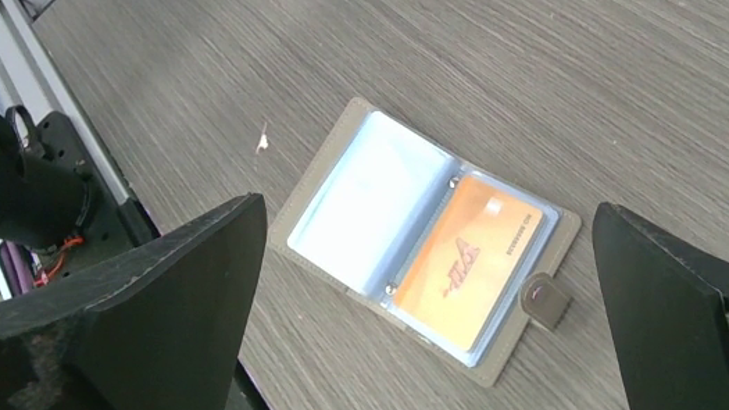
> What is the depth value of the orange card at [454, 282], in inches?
It's about 13.1 in away.
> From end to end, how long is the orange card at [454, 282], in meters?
That's around 0.086 m.
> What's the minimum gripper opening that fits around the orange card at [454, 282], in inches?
Looks like 2.1 in.
